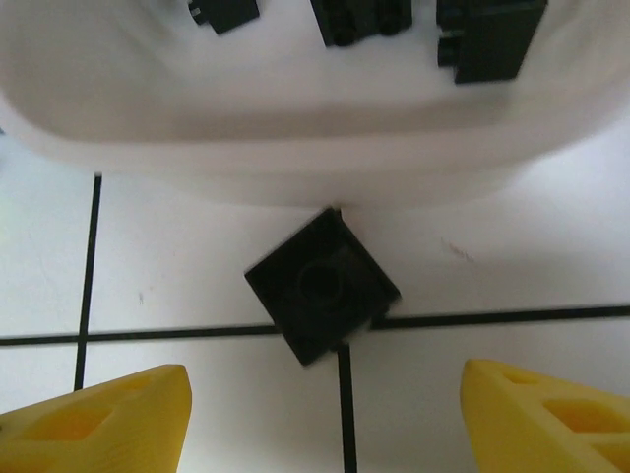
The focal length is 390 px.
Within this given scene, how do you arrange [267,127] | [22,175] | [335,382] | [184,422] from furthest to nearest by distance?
[22,175]
[267,127]
[335,382]
[184,422]

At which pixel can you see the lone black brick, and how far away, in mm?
(322,284), 105 mm

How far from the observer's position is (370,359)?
0.389 ft

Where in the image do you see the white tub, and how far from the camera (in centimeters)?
(295, 148), 6.8 centimeters

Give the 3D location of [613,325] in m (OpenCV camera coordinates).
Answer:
(0.082, 0.023, 0.105)

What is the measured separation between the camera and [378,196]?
12.7cm

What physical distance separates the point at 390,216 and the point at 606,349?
7.0 centimetres

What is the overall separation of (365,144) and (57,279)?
14.7 centimetres

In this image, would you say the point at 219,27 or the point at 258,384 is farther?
the point at 219,27

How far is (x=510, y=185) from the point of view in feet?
0.393

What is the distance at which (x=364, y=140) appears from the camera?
6.5 cm

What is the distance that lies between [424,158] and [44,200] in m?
0.169

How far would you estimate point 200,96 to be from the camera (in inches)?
6.03

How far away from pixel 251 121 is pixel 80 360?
0.110 m

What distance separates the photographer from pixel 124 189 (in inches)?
6.16

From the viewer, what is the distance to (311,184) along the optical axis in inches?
5.09

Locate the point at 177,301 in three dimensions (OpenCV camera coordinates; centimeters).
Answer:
(-4.9, 2.2, 13.9)

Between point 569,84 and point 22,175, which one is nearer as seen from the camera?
point 569,84

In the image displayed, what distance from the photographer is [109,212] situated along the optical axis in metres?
0.156
